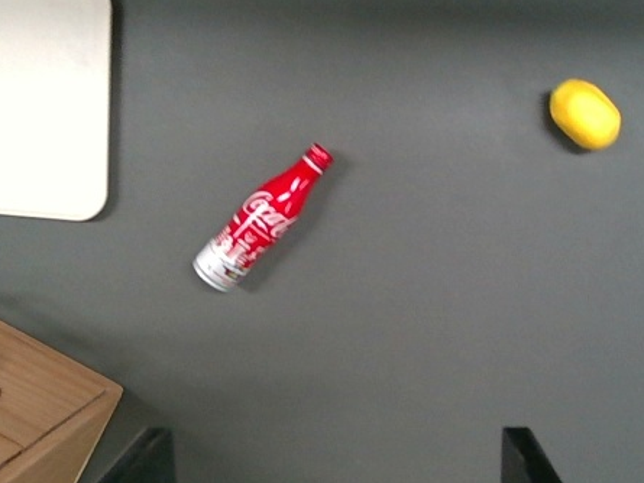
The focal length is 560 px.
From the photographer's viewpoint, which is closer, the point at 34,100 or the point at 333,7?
the point at 333,7

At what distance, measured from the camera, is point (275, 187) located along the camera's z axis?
598 mm

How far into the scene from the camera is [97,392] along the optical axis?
64.9 centimetres

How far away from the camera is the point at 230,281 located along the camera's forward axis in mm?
630

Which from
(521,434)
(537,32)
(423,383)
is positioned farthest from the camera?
(423,383)

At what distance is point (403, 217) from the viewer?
24.59 inches

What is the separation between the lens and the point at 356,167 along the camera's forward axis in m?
0.623

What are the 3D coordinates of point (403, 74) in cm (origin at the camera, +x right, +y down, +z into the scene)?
(8.9, -18.3, 60.8)

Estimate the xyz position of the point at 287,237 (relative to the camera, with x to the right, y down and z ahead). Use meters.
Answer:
(-0.038, -0.004, 0.639)

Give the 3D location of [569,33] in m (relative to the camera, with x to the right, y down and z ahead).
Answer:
(0.269, -0.226, 0.586)

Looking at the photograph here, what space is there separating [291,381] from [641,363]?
1.341 ft

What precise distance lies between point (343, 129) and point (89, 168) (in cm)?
29.2

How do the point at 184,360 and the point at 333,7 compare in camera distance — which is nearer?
the point at 333,7

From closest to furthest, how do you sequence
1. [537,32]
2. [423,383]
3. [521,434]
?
[521,434] < [537,32] < [423,383]

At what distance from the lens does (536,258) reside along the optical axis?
61.5 centimetres

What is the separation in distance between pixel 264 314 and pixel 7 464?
10.93 inches

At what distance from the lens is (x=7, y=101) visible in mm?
652

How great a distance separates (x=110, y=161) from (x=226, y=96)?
0.151m

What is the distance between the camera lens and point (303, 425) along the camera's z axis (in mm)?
662

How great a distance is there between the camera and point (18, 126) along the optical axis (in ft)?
2.147

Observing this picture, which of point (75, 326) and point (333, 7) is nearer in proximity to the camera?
point (333, 7)

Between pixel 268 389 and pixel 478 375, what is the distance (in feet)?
0.808

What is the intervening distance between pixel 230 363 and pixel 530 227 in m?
0.379
